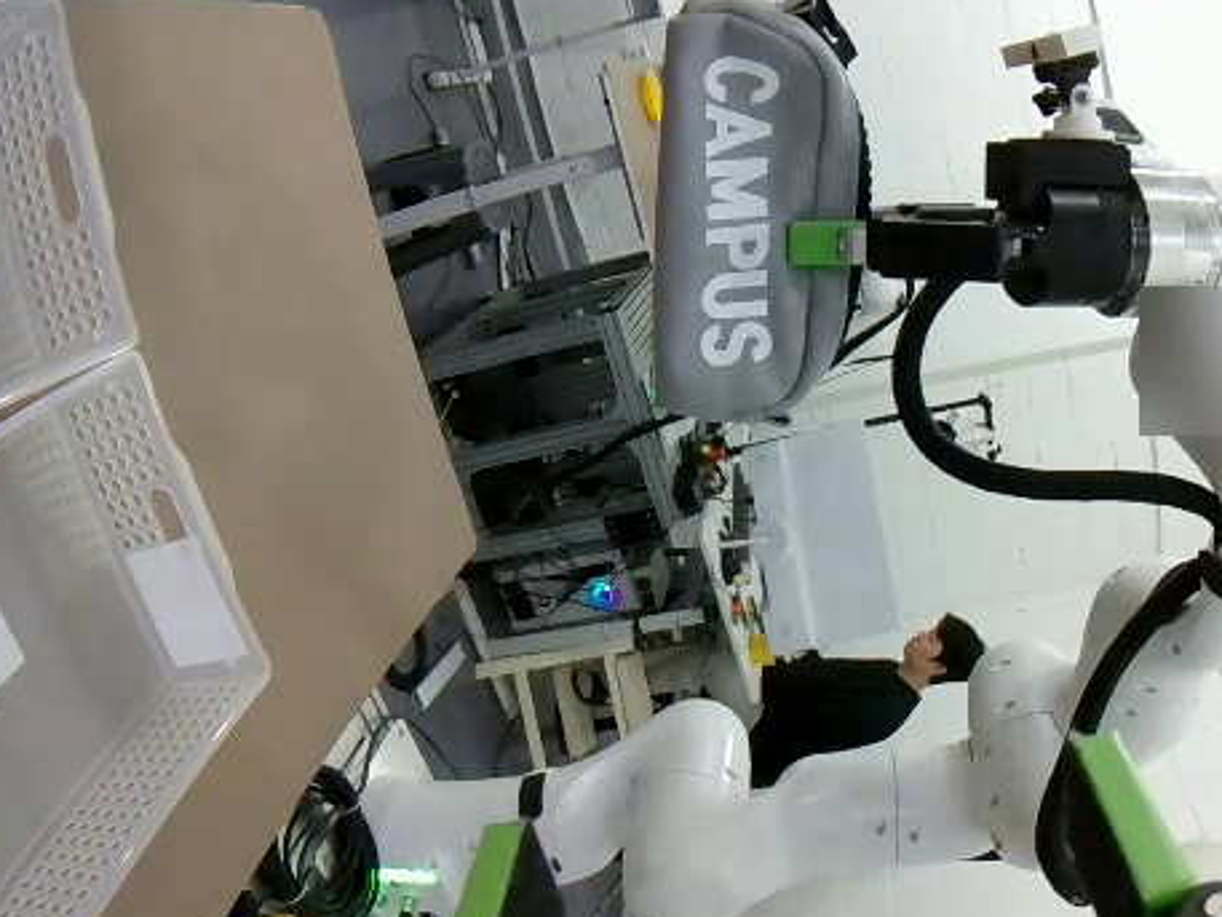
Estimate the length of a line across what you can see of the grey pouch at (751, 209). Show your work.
Actual span ≈ 10.5 cm
Edge pixels: (660, 205), (855, 215)
Apparent span = sqrt((855 - 660)^2 + (215 - 205)^2) = 195 px
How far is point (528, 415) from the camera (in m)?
2.550
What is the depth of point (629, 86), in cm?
203.5
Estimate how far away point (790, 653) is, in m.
2.645
